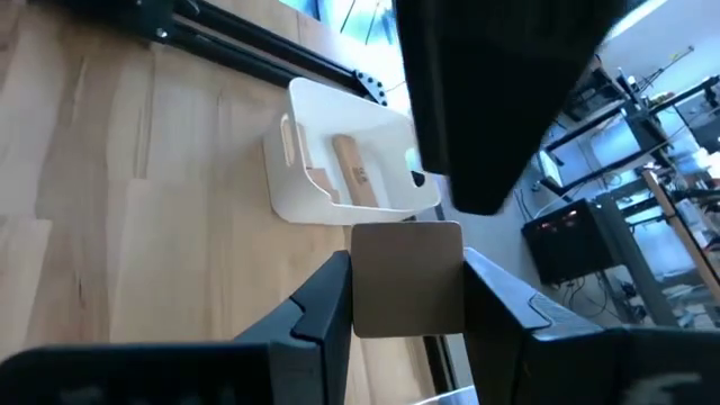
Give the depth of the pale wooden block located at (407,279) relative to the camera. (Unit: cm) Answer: 9.5 cm
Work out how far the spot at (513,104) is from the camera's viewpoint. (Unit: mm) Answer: 83 mm
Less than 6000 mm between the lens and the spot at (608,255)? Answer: yes
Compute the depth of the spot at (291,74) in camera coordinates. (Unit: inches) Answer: 19.9 in
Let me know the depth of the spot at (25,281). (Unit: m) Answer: 0.242 m
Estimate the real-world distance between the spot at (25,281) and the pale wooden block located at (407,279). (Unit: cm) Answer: 28.2 cm
